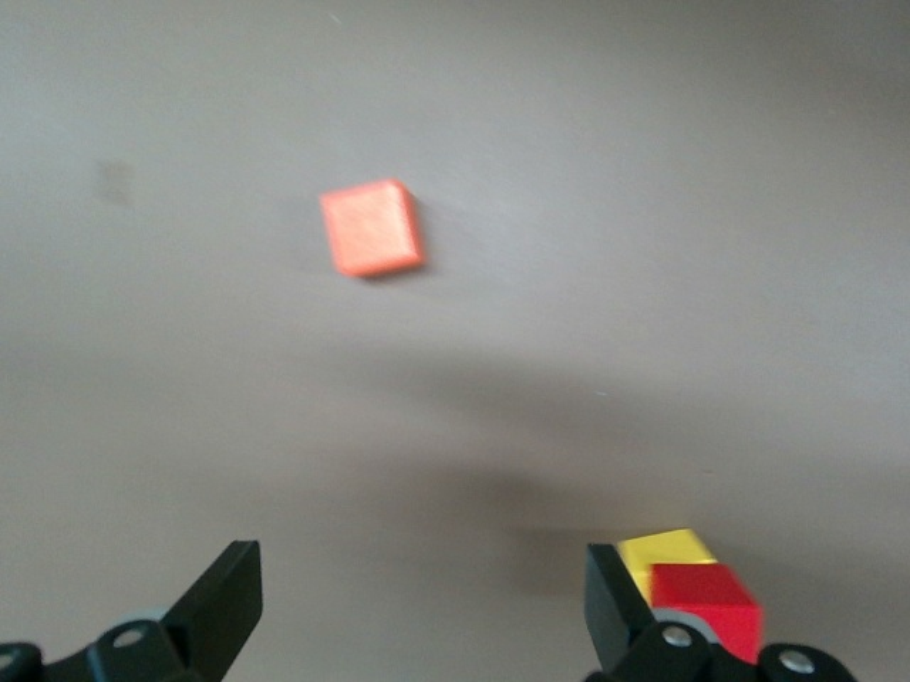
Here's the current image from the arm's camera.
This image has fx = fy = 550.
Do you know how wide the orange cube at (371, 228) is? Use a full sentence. The span of the orange cube at (371, 228) from edge to edge is 2.2 inches.
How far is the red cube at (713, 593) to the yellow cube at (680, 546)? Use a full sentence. Taking depth into account, the red cube at (713, 593) and the yellow cube at (680, 546) are 2.3 inches apart.
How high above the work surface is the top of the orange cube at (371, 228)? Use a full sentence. Measured up from the work surface, the highest point of the orange cube at (371, 228) is at 2.1 inches.
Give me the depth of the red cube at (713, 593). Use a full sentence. From where the picture was taken, the red cube at (713, 593) is about 12.7 inches away.
